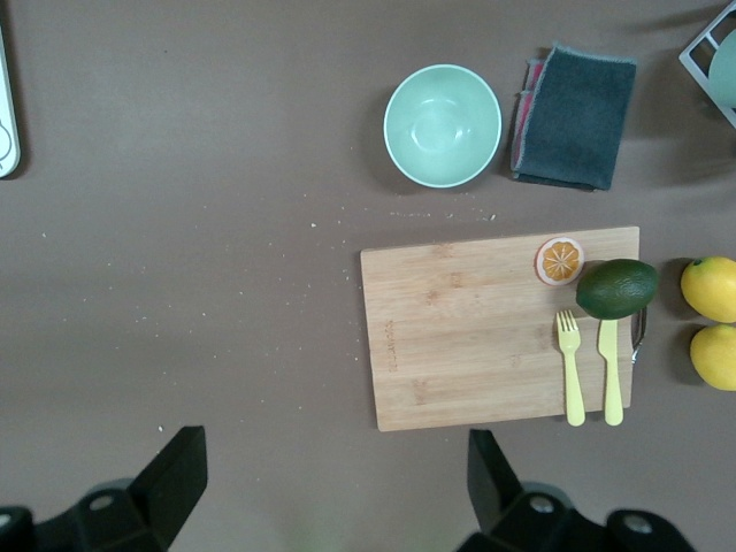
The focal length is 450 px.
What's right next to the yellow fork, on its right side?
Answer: A yellow knife
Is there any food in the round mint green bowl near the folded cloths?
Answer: No, the bowl is empty.
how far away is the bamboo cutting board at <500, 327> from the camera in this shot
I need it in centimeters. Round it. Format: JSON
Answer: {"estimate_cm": 54}
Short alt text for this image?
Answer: Overhead view of a tabletop kitchen setup
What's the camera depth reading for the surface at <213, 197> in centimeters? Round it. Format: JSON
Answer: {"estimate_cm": 52}
